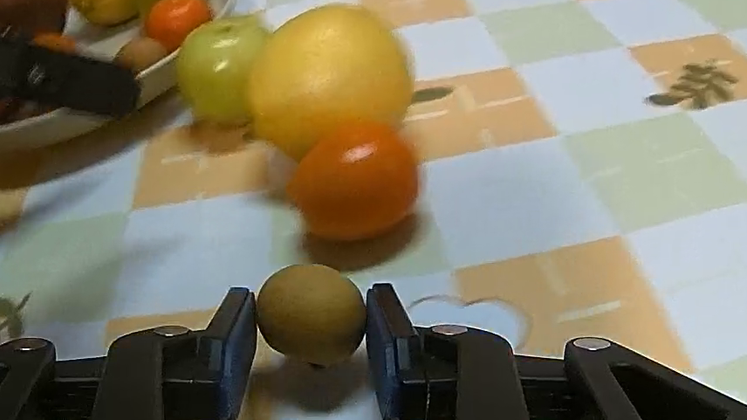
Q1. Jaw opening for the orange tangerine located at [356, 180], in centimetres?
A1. Approx. 4.0 cm.

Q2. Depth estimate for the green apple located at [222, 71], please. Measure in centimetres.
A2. Approx. 25.8 cm.

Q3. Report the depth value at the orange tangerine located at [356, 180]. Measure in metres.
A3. Approx. 0.194 m.

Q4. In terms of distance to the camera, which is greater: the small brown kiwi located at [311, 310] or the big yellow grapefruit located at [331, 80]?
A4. The big yellow grapefruit.

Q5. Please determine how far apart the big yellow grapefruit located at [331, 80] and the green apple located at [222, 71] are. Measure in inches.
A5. Approx. 2.3 in.

